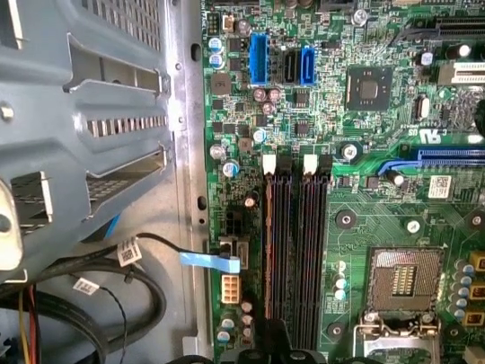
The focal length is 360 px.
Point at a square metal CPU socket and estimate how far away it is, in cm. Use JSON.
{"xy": [405, 274], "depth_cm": 21.7}
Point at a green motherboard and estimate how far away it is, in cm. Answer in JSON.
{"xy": [366, 121], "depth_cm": 19.2}
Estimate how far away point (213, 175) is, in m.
0.205
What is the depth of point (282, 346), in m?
0.126
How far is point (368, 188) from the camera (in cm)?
20.2
